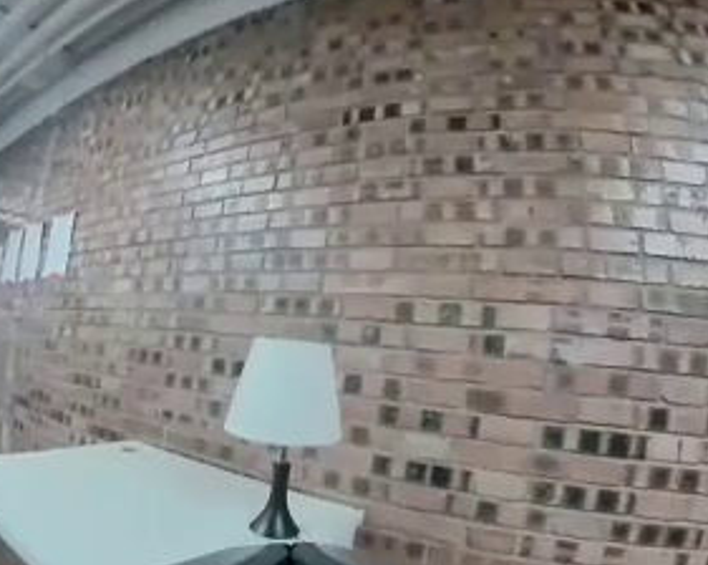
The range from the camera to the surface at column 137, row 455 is 91 cm.
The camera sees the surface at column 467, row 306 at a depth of 86 cm.
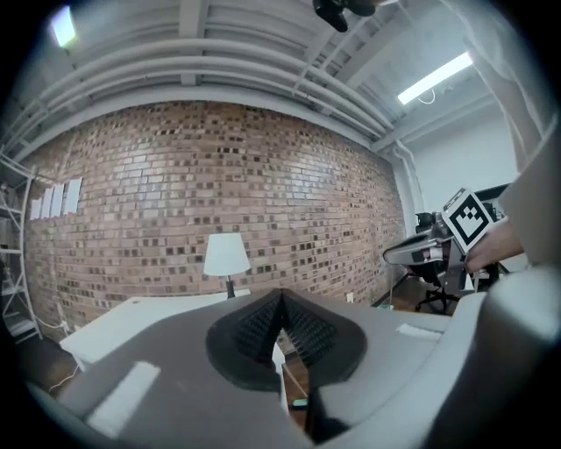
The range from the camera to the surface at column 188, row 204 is 77 cm.
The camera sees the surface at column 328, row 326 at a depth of 6 cm.
